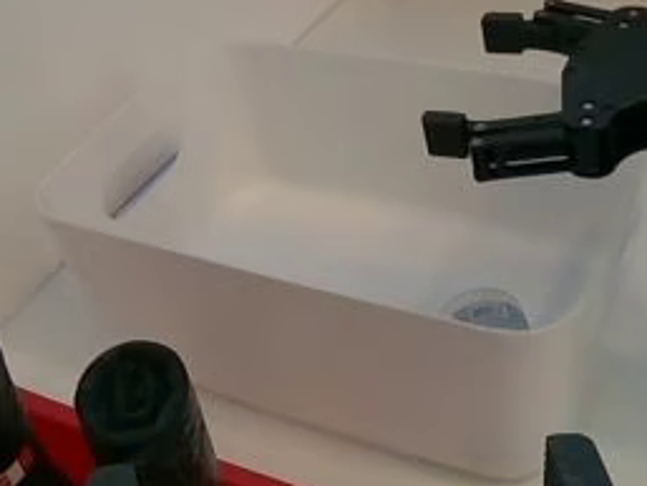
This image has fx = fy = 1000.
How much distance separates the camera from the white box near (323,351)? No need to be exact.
477 mm from the camera.
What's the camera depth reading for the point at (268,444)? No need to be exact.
Approximately 532 mm.
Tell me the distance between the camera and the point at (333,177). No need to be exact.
669 mm, roughly.
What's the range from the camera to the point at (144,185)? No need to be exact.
It's about 627 mm away.
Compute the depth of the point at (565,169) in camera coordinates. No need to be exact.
The camera is 392 mm from the point at (565,169).
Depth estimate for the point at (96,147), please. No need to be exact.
That's 577 mm.
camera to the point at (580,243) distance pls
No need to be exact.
Estimated at 602 mm.
